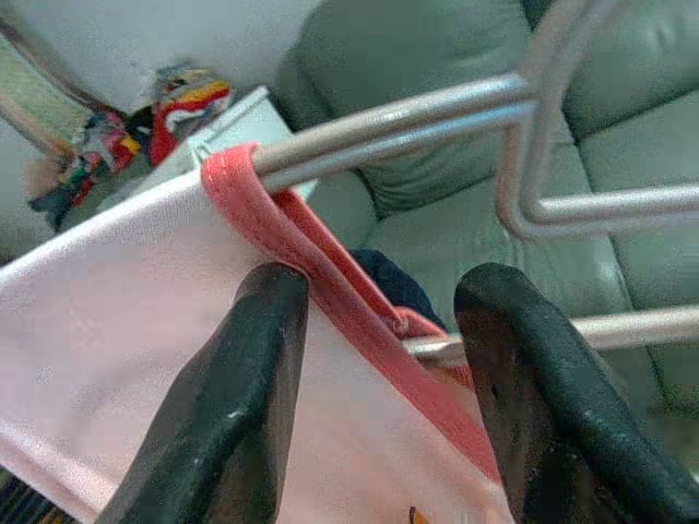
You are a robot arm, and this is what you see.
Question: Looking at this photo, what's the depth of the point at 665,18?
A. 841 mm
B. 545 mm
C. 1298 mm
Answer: A

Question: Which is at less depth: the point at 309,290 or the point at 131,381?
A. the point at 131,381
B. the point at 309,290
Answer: B

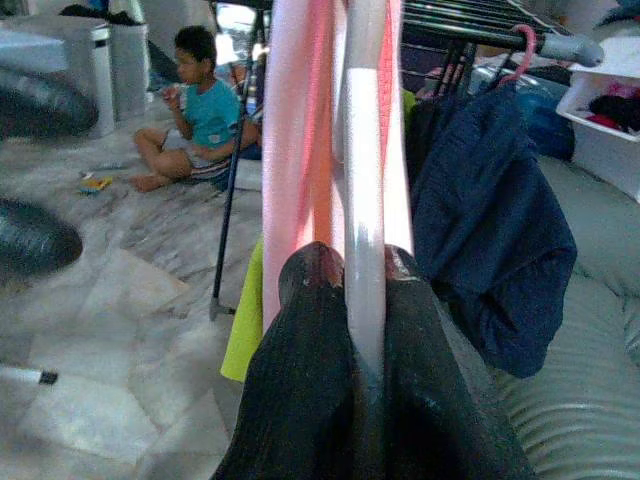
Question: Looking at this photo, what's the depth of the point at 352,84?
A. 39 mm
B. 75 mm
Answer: B

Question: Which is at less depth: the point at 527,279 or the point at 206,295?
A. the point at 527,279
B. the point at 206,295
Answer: A

